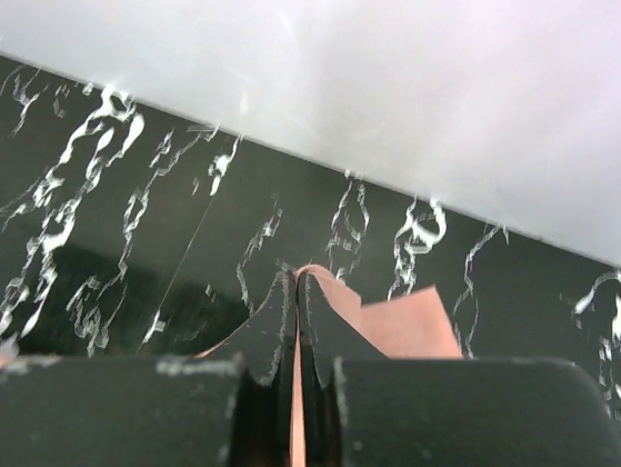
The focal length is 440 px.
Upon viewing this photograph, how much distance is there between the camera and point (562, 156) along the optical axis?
7.95 inches

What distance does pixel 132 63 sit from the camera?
10.03 inches

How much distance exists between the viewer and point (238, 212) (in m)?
0.268

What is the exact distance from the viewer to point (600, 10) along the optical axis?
0.136 metres

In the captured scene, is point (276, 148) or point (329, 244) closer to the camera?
point (329, 244)

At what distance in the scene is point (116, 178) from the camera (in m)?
0.271

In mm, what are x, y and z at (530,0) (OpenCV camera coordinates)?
(71, -76, 140)

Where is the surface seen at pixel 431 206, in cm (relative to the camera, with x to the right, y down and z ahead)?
(7.7, -1.7, 27.8)

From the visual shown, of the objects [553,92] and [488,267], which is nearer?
[553,92]

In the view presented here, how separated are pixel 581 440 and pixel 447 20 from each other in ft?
0.522

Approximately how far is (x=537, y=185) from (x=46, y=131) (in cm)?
29.9

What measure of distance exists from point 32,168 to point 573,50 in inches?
11.56

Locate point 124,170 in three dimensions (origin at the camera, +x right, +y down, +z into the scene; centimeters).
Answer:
(-11.8, -4.0, 27.3)

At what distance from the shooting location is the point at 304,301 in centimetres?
11.7

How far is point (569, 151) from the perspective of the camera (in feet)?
0.650

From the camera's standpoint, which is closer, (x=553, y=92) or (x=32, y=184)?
(x=553, y=92)

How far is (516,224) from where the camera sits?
0.271m

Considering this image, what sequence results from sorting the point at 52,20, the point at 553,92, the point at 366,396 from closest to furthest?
the point at 366,396
the point at 553,92
the point at 52,20

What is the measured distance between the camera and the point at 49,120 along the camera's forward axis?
281 millimetres

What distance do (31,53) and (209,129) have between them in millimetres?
132

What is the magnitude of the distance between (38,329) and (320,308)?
0.204 m

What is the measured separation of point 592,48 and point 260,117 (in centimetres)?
17.0

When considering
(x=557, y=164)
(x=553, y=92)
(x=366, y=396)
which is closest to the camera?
(x=366, y=396)
